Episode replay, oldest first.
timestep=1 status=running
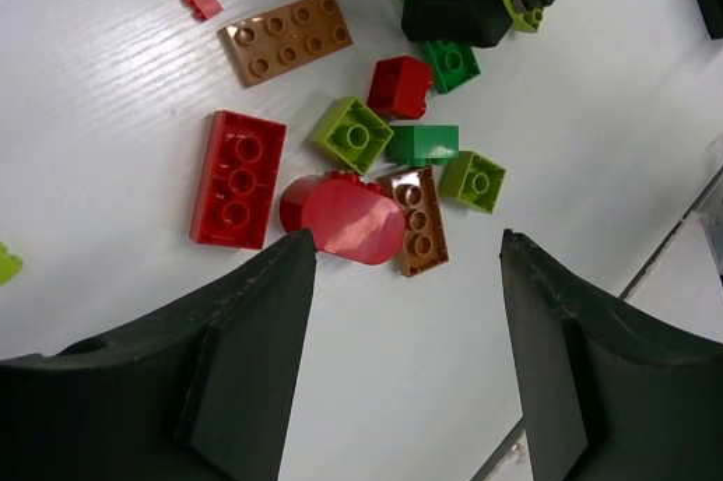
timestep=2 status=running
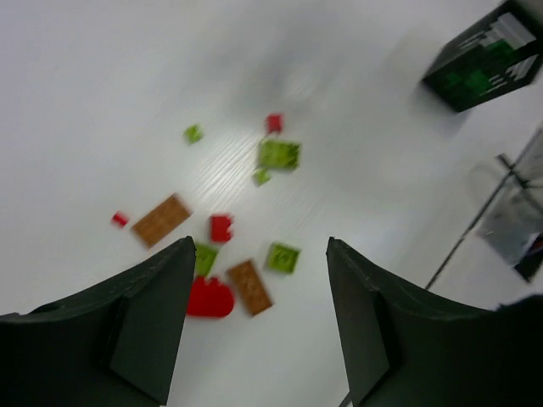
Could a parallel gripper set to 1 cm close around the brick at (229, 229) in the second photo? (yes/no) no
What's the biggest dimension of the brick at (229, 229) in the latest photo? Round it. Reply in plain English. I'd put the brick at (229, 229) in the latest photo at 3 cm.
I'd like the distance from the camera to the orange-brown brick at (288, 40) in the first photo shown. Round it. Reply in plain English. It's about 28 cm away.
